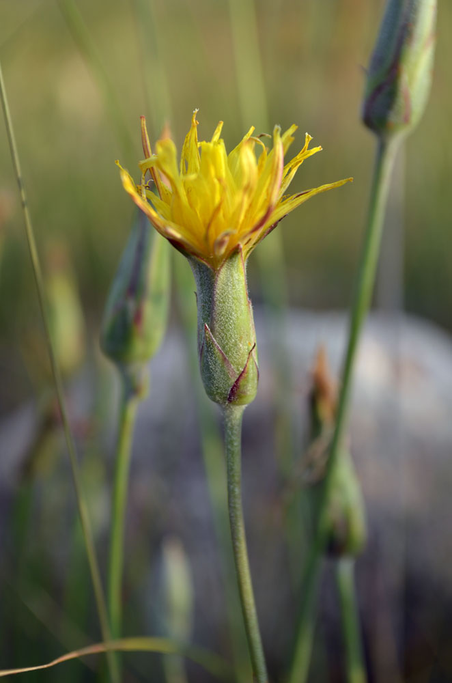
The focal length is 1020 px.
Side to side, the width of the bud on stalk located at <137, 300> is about 9 mm.
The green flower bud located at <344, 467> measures 8 mm across.
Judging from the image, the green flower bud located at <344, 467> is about 36 mm long.
